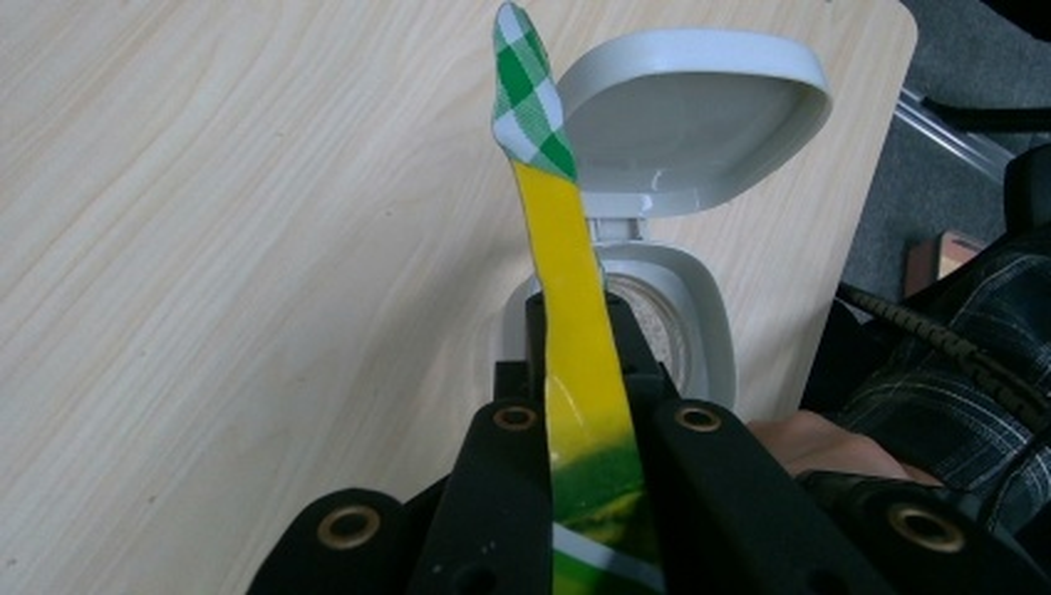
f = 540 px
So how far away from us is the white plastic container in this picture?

Around 15.1 cm.

